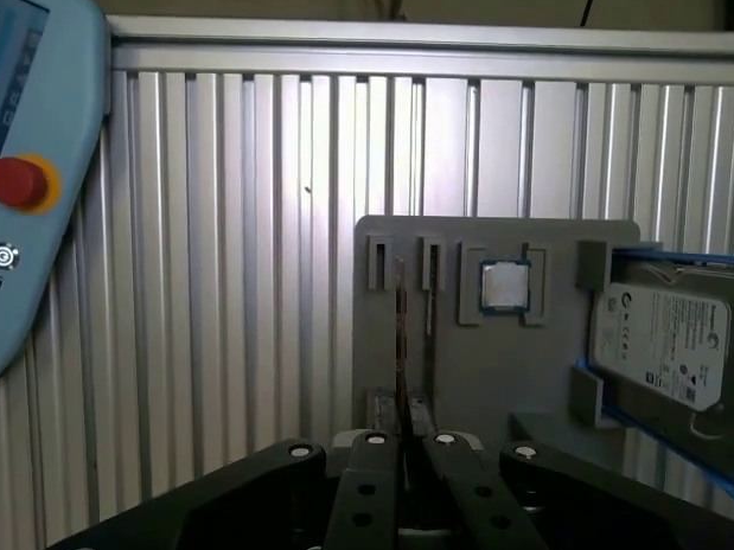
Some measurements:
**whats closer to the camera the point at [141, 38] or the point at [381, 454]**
point at [381, 454]

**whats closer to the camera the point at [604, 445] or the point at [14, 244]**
point at [14, 244]

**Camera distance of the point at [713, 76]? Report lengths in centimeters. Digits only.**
33.5

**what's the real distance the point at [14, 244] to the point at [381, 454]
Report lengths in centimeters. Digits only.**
30.1

